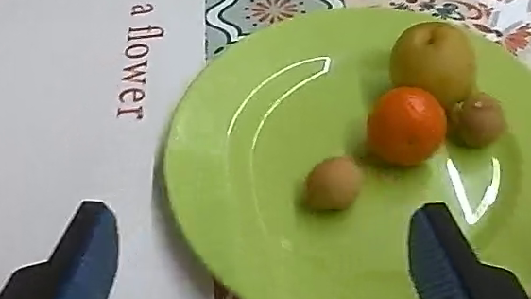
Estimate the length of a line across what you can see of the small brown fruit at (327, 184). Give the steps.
Actual size ≈ 2.8 cm
Endpoints: (304, 184), (362, 184)
Size in the image = 362 - 304 = 58 px
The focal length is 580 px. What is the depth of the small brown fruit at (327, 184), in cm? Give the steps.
Depth = focal length · actual size / size in the image = 580 · 2.8 / 58 = 28.0 cm
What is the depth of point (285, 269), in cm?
24.9
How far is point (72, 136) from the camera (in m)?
0.331
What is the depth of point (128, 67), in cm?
37.6
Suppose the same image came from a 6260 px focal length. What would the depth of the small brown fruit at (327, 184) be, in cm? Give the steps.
Depth = focal length · actual size / size in the image = 6260 · 2.8 / 58 = 302.2 cm
